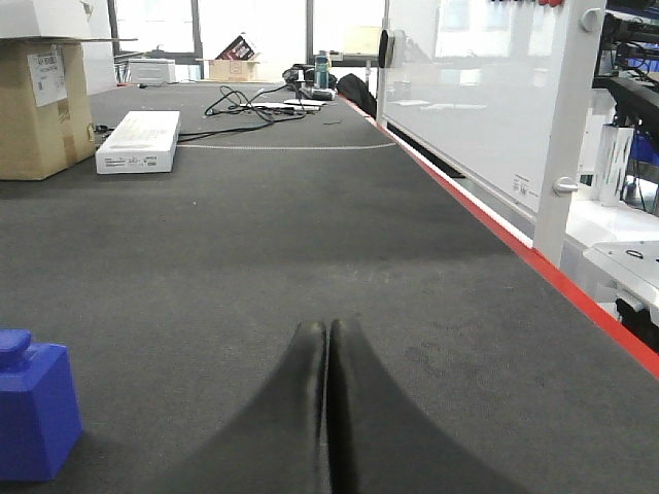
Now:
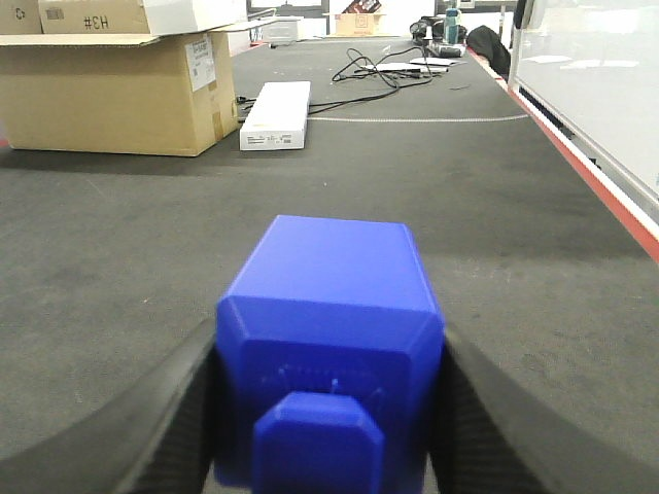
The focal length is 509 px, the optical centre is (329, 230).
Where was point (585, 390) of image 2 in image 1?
[469, 376]
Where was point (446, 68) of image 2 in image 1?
[318, 107]
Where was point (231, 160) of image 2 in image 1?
[84, 183]
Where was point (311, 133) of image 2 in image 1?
[180, 158]
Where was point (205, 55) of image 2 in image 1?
[53, 69]
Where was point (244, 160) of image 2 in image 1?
[101, 183]
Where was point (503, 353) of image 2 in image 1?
[385, 348]
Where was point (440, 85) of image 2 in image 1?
[313, 121]
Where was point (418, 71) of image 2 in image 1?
[292, 109]
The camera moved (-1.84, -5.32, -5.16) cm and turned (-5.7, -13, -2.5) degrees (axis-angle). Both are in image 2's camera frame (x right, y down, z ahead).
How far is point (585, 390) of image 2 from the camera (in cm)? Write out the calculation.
In image 1: (469, 376)
Lens distortion: small
Corrected for the turn = (469, 376) rotated by (5.7, 13, 2.5) degrees = (592, 342)
Disparity in y = 342 - 390 = -48 px
Pixels from centre = 342 - 230 = 112 px
Depth = (focal length * move down - pixels from centre * move ahead) / disparity = (509 * (-5.32) - 112 * (-5.16)) / (-48) = (-2707.88 - (-577.92)) / (-48) = -2129.96 / (-48) = 44.4 cm
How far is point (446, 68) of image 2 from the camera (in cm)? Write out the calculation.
In image 1: (318, 107)
Lens distortion: small
Corrected for the turn = (318, 107) rotated by (5.7, 13, 2.5) degrees = (443, 50)
Disparity in y = 50 - 68 = -18 px
Pixels from centre = 50 - 230 = -180 px
Depth = (focal length * move down - pixels from centre * move ahead) / disparity = (509 * (-5.32) - (-180) * (-5.16)) / (-18) = (-2707.88 - 928.8) / (-18) = -3636.68 / (-18) = 202.0 cm
